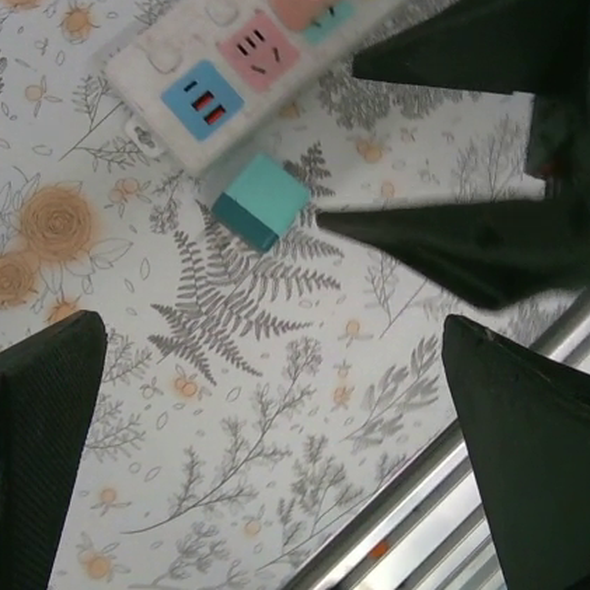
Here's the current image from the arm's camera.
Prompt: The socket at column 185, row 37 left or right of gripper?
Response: Left

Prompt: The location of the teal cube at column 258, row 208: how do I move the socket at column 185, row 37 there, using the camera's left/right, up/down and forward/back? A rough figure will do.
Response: Right: 4 centimetres, down: 9 centimetres and forward: 1 centimetre

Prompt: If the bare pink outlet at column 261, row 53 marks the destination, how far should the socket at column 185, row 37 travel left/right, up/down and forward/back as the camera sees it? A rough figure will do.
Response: Right: 4 centimetres, down: 1 centimetre and forward: 1 centimetre

